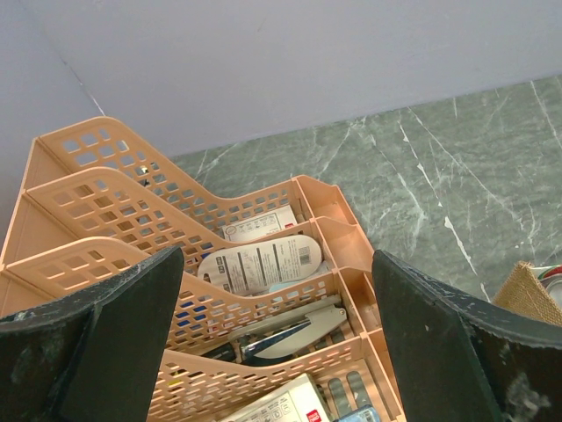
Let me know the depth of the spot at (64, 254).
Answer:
Close to 10.0 inches.
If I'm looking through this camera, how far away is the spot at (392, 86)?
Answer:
It's roughly 25.6 inches from the lens.
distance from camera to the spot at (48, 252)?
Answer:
9.9 inches, roughly.
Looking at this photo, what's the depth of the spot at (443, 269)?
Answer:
The camera is 18.6 inches from the spot at (443, 269).
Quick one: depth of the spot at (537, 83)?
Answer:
I'd say 25.9 inches.
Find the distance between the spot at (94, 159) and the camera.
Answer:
15.2 inches.
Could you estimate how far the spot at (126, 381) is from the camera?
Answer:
The camera is 3.8 inches from the spot at (126, 381).
